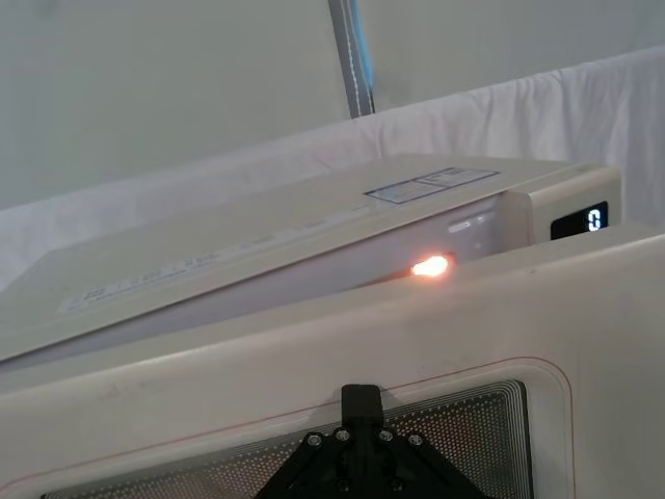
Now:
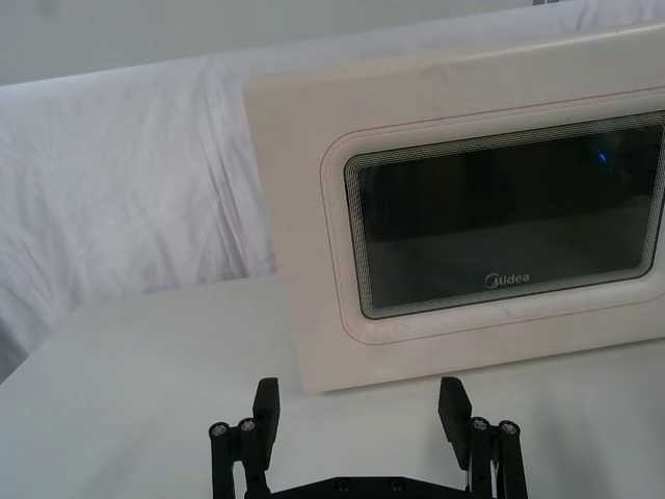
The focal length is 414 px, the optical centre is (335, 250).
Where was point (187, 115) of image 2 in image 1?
out of view
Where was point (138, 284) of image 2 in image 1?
out of view
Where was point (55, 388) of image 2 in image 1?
out of view
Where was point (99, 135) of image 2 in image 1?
out of view
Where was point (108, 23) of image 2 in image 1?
out of view
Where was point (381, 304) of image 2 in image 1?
out of view
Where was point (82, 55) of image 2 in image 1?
out of view
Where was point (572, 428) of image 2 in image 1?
out of view
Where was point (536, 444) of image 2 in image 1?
out of view
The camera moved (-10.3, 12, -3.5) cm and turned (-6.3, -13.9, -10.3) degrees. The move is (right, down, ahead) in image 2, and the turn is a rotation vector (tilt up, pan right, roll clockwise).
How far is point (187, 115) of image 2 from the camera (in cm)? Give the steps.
Same point in image 1: out of view, so can't triangulate
Depth by eye ≈ 56.8 cm
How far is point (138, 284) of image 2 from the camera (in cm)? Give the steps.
Same point in image 1: out of view, so can't triangulate
Depth by eye ≈ 65.2 cm
